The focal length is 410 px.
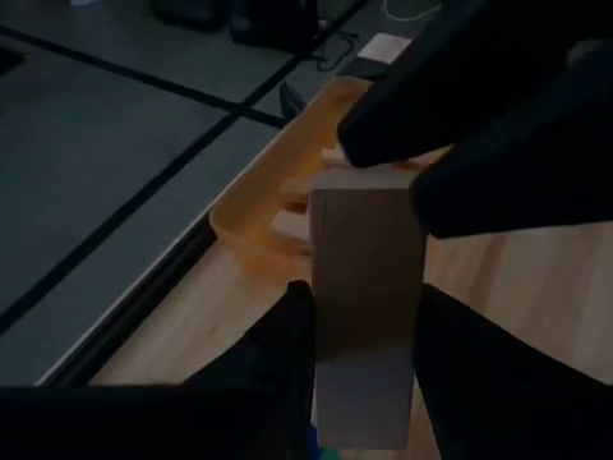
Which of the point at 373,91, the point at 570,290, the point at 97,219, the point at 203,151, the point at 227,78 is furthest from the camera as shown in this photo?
the point at 227,78

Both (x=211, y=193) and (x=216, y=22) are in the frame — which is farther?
(x=216, y=22)

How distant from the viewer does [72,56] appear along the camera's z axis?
2515mm

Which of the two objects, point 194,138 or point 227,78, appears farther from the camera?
point 227,78

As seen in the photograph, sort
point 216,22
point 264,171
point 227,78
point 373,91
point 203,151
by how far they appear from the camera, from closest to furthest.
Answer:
point 373,91 → point 264,171 → point 203,151 → point 227,78 → point 216,22

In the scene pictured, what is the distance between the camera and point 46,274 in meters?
1.512

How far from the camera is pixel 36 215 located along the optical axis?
170.6cm

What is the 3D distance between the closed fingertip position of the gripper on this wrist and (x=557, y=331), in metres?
0.303

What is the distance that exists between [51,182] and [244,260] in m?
1.781

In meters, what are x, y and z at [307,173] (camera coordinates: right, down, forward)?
(0.001, -0.063, 0.464)

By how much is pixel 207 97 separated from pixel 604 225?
197.8cm

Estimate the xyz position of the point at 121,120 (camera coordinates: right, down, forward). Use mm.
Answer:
(-890, -528, 2048)

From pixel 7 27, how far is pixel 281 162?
11.037 ft

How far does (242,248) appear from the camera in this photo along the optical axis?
0.370 m

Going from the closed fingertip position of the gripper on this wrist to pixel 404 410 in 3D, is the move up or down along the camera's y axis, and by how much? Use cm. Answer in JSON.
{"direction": "down", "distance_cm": 2.7}

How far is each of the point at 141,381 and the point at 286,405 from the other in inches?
13.24

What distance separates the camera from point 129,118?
205.7cm

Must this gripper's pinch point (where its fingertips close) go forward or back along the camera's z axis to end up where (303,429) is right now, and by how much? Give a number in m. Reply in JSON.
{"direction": "back", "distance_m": 0.027}

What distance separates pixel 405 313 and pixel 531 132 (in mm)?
49

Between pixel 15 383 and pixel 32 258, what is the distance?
48.4 centimetres

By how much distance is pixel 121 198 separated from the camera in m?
1.705

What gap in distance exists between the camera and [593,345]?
0.321 m

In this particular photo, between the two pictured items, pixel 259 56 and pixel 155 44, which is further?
pixel 155 44

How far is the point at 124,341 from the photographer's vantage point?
1.234 ft

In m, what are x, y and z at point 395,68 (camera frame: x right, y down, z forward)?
(0.020, -0.037, 0.094)

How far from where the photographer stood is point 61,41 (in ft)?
8.670

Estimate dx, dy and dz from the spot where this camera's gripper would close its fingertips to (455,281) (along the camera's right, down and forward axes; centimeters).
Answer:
(12.1, 2.8, 26.5)
